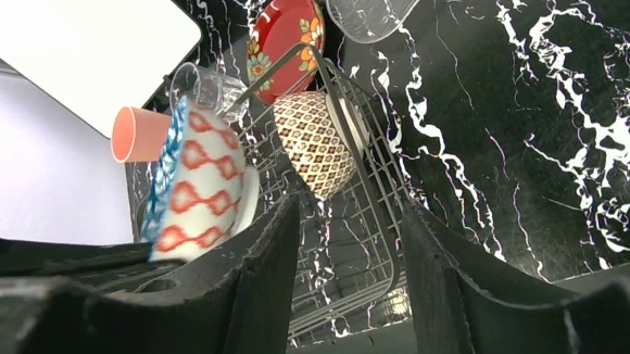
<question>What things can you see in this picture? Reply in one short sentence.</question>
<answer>I can see patterned bowls, a metal dish rack, a floral plate, a pink cup, clear containers, a white panel and dark gripper fingers on a marbled surface.</answer>
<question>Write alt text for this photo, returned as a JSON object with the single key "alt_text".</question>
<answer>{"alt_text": "View from a gripper holding a patterned bowl over a wire dish rack on a black and white marbled surface."}</answer>
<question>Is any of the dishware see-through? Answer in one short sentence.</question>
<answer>Yes, there are clear, see-through pieces near the top of the photo.</answer>
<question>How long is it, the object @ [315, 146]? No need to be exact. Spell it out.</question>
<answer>Ten centimetres.</answer>
